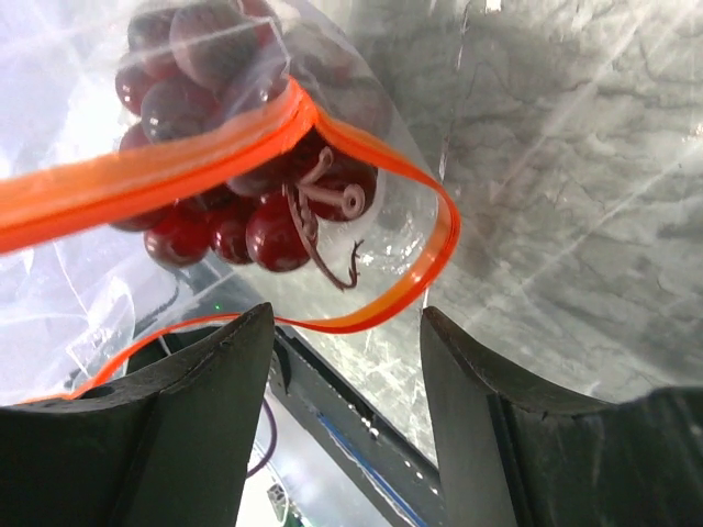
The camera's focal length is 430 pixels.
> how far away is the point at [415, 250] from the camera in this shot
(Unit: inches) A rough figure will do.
8
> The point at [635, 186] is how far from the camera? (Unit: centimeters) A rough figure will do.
11
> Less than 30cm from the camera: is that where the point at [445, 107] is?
yes
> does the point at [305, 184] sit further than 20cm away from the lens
no
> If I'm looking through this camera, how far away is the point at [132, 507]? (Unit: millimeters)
65
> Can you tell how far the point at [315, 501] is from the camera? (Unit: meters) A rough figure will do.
0.59
